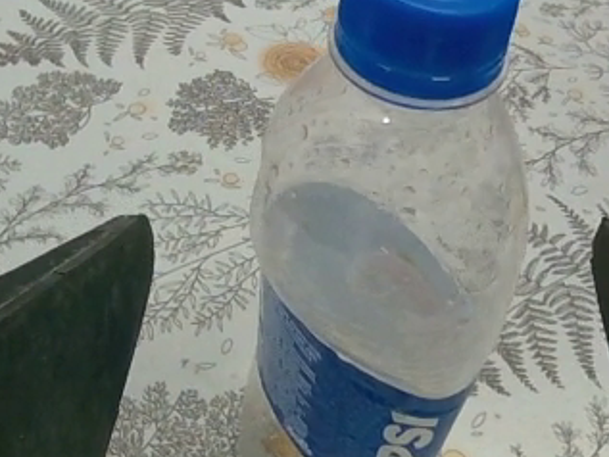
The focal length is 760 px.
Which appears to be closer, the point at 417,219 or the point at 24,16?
the point at 417,219

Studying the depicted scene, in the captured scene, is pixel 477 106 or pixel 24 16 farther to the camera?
pixel 24 16

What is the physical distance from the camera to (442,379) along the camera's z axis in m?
0.176

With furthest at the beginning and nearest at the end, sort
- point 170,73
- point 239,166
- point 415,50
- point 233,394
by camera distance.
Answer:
point 170,73 > point 239,166 > point 233,394 > point 415,50

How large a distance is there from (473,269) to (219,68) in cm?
32.0

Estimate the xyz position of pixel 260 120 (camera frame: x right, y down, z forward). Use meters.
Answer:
(-0.024, -0.061, 0.422)

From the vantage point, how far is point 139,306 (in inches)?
5.91

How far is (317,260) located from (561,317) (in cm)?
23.2

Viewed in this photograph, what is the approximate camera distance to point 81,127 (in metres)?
0.409

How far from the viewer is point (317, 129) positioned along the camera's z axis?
0.471 ft

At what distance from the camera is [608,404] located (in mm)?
329

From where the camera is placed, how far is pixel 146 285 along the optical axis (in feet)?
0.514

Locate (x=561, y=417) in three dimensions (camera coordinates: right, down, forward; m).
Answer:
(0.111, 0.081, 0.324)

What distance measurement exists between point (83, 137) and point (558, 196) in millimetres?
256

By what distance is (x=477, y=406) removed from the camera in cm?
32.6

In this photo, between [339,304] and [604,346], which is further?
[604,346]

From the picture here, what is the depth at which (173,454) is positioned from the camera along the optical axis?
307 millimetres

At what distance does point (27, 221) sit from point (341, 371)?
0.786 feet

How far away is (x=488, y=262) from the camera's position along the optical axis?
0.515ft

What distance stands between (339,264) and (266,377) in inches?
2.92

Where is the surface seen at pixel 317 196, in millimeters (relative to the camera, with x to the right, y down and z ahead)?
(3, -6, 149)

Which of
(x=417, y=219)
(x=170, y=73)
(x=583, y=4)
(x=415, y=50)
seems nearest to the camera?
(x=415, y=50)

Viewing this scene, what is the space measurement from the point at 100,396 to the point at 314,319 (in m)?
0.054
